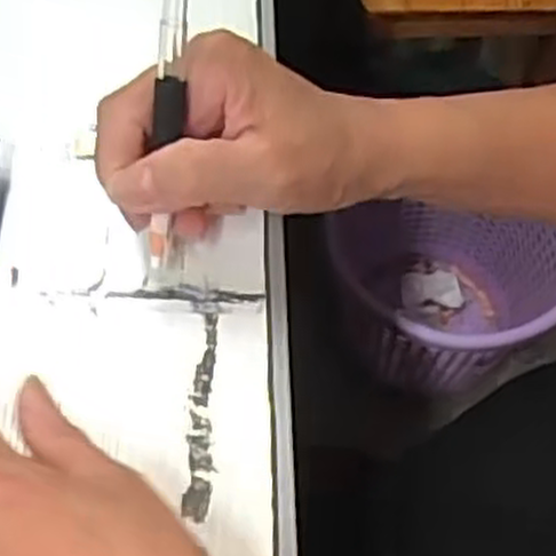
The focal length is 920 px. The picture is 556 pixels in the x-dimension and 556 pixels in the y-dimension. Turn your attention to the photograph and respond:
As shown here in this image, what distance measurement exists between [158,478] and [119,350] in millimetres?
54

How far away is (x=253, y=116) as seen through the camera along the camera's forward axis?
33.5cm

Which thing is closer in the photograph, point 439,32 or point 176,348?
point 176,348

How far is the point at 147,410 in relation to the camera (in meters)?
0.349

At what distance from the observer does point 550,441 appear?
19.63 inches

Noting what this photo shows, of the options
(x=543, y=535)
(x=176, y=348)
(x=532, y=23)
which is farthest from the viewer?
(x=532, y=23)

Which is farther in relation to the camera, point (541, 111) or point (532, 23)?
point (532, 23)

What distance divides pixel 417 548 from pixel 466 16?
52.6 cm

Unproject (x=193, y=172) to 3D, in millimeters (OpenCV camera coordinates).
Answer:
(-29, -36, 319)

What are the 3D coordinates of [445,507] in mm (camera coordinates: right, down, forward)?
(93, 128, 511)

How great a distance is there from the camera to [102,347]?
0.361 metres

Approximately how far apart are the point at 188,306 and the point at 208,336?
1.6cm

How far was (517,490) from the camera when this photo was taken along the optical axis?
49.9cm

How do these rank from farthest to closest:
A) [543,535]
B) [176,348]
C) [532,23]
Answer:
[532,23]
[543,535]
[176,348]

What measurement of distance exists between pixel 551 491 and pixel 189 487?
241 mm

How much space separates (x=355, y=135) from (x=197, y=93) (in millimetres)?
65

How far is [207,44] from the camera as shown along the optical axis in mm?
336

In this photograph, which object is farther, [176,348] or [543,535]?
[543,535]

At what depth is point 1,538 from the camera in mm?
277

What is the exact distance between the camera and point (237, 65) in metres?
0.334

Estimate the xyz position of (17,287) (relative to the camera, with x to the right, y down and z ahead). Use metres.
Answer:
(-0.105, 0.004, 0.371)

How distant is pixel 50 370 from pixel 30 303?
0.032 meters

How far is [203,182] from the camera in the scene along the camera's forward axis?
12.65 inches
